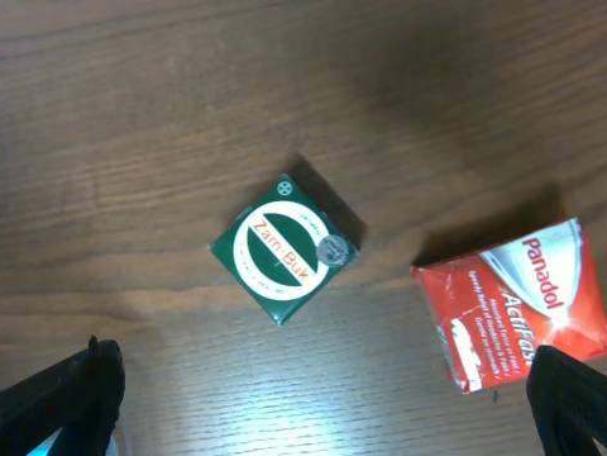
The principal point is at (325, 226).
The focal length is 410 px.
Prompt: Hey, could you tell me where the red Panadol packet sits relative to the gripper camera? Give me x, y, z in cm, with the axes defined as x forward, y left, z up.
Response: (21.0, -9.6, -3.4)

